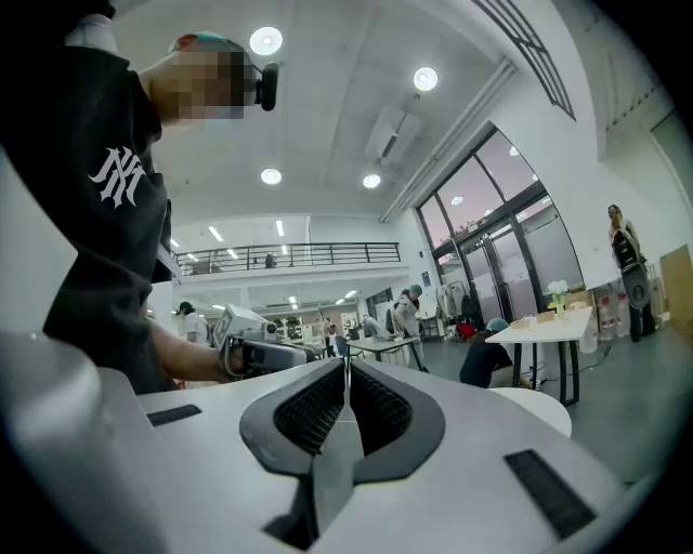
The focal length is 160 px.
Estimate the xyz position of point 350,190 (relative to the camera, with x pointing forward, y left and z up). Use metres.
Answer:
(5.149, -0.032, 3.029)

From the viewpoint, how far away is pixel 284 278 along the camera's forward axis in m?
4.149

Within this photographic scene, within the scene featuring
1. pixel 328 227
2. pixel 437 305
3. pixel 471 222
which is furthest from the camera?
pixel 328 227

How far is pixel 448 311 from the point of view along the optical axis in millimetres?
3553

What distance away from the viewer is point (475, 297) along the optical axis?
323.7 centimetres

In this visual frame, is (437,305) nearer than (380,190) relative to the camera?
Yes

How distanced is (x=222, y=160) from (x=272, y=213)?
80.77 inches

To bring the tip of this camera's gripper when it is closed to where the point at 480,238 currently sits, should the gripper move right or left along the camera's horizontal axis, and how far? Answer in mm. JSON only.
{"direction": "right", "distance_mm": 2883}

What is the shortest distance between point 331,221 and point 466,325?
4725mm

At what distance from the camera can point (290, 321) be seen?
4005 millimetres

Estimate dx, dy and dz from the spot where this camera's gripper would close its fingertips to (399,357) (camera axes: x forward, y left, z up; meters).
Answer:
(2.578, -0.878, -1.298)

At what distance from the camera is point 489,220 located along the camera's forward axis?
2.689 metres

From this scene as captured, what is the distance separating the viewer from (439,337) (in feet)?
12.806

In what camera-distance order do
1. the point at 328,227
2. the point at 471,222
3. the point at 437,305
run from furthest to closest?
the point at 328,227
the point at 437,305
the point at 471,222

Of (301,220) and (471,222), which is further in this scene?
(301,220)

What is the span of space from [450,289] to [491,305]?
3.260ft

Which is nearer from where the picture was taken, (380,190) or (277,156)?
(277,156)

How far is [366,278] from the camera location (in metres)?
4.813

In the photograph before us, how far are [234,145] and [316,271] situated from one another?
3910mm

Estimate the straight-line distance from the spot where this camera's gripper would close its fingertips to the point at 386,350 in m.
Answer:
1.720

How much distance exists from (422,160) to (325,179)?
2.867 metres

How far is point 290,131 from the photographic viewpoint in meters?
2.982

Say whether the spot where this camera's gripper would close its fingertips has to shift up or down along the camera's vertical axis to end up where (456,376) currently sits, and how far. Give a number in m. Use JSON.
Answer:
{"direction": "down", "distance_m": 1.210}

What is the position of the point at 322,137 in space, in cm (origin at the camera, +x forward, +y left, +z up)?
(331.8, 67.6, 355.8)

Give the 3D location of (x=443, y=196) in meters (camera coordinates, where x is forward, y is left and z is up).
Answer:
(3.814, -2.534, 2.281)

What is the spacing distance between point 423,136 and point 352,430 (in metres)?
5.814

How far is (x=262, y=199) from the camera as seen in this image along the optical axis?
4.386 meters
